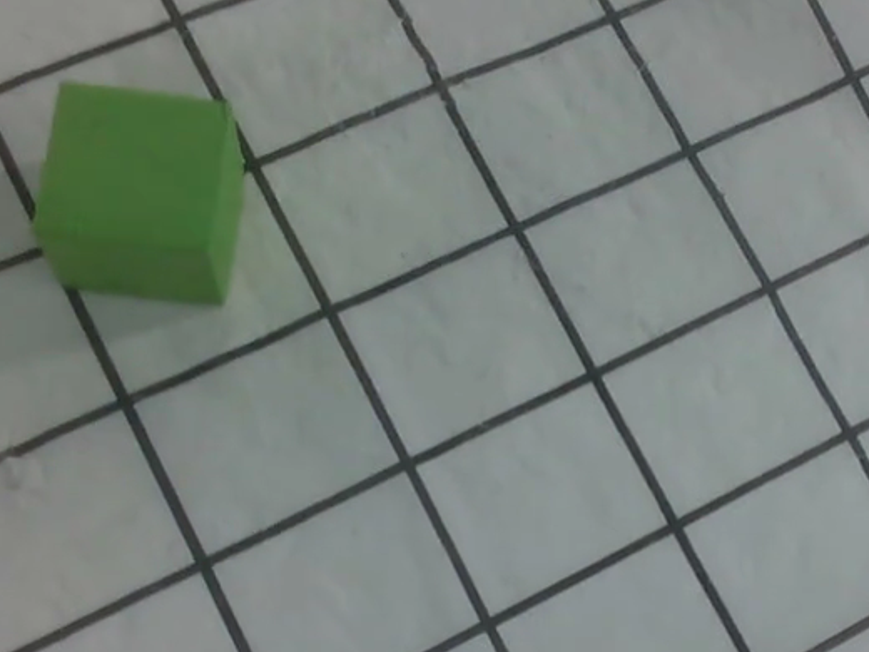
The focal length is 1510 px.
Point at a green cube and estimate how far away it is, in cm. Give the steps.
Location: (137, 193)
Edge pixels: (126, 297), (154, 91)
Size in the image = √((154 - 126)² + (297 - 91)²) = 208 px
Real size ≈ 4.8 cm
Distance = focal length · real size / size in the image = 1510 · 4.8 / 208 = 34.8 cm
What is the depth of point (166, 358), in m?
0.347
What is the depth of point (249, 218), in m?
0.361
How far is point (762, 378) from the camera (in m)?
0.369
